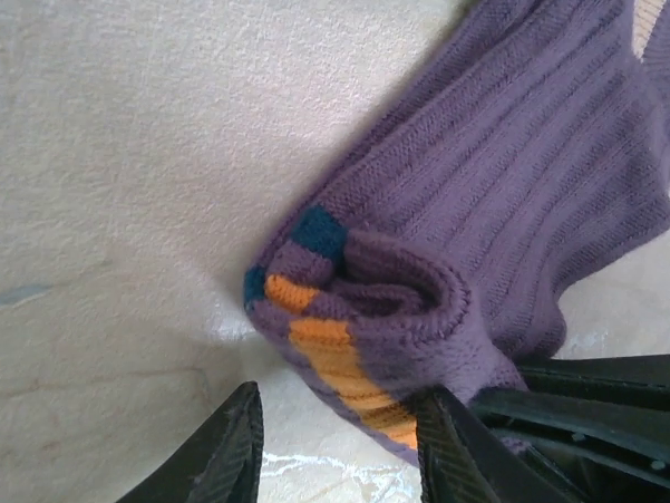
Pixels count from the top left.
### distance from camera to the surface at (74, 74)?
around 2.7 inches

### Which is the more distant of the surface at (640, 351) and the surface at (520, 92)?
the surface at (640, 351)

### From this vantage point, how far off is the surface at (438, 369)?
around 3.3 inches

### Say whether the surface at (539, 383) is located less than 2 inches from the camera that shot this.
no

